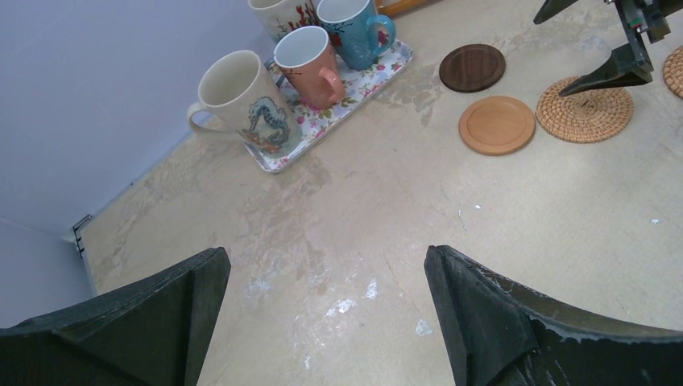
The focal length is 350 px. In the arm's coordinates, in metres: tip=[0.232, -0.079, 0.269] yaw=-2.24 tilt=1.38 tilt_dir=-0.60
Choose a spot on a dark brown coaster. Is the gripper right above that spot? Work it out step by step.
Dark brown coaster: at (473, 66)
Going straight down, the gripper lands at: (420, 339)
Gap right in the picture ≈ 0.116 m
Gap up in the picture ≈ 0.357 m
Picture right, in the arm's axes = (cos(yaw), sin(yaw)) = (cos(-2.24), sin(-2.24)) = (-0.620, -0.784)
Picture up, in the arm's axes = (-sin(yaw), cos(yaw)) = (0.784, -0.620)
Move = gap right × picture right + gap up × picture up = 0.116 × (-0.620, -0.784) + 0.357 × (0.784, -0.620) = (0.208, -0.312) m
Target = tip + move = (0.232, -0.079) + (0.208, -0.312) = (0.440, -0.391) m
Length of the move = √(0.208² + (-0.312)²) = 0.375 m
Lined up (within 0.02 m)? 0.375 ≥ 0.02, so no
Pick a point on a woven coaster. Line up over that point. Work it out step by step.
Woven coaster: at (584, 117)
Going straight down, the gripper lands at: (420, 339)
Gap right in the picture ≈ 0.219 m
Gap up in the picture ≈ 0.234 m
Picture right, in the arm's axes = (cos(yaw), sin(yaw)) = (cos(-2.24), sin(-2.24)) = (-0.620, -0.784)
Picture up, in the arm's axes = (-sin(yaw), cos(yaw)) = (0.784, -0.620)
Move = gap right × picture right + gap up × picture up = 0.219 × (-0.620, -0.784) + 0.234 × (0.784, -0.620) = (0.048, -0.317) m
Target = tip + move = (0.232, -0.079) + (0.048, -0.317) = (0.280, -0.396) m
Length of the move = √(0.048² + (-0.317)²) = 0.321 m
Lined up before moving (within 0.02 m)? 0.321 ≥ 0.02, so no
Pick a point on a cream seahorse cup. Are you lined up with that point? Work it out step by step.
Cream seahorse cup: at (264, 130)
Going straight down, the gripper lands at: (420, 339)
Gap right in the picture ≈ -0.172 m
Gap up in the picture ≈ 0.262 m
Picture right, in the arm's axes = (cos(yaw), sin(yaw)) = (cos(-2.24), sin(-2.24)) = (-0.620, -0.784)
Picture up, in the arm's axes = (-sin(yaw), cos(yaw)) = (0.784, -0.620)
Move = gap right × picture right + gap up × picture up = -0.172 × (-0.620, -0.784) + 0.262 × (0.784, -0.620) = (0.312, -0.028) m
Target = tip + move = (0.232, -0.079) + (0.312, -0.028) = (0.544, -0.107) m
Length of the move = √(0.312² + (-0.028)²) = 0.313 m
Lined up (within 0.02 m)? 0.313 ≥ 0.02, so no
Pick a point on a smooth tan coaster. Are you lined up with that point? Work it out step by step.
Smooth tan coaster: at (496, 121)
Going straight down, the gripper lands at: (420, 339)
Gap right in the picture ≈ 0.125 m
Gap up in the picture ≈ 0.253 m
Picture right, in the arm's axes = (cos(yaw), sin(yaw)) = (cos(-2.24), sin(-2.24)) = (-0.620, -0.784)
Picture up, in the arm's axes = (-sin(yaw), cos(yaw)) = (0.784, -0.620)
Move = gap right × picture right + gap up × picture up = 0.125 × (-0.620, -0.784) + 0.253 × (0.784, -0.620) = (0.121, -0.255) m
Target = tip + move = (0.232, -0.079) + (0.121, -0.255) = (0.353, -0.334) m
Length of the move = √(0.121² + (-0.255)²) = 0.282 m
Lined up (within 0.02 m)? 0.282 ≥ 0.02, so no
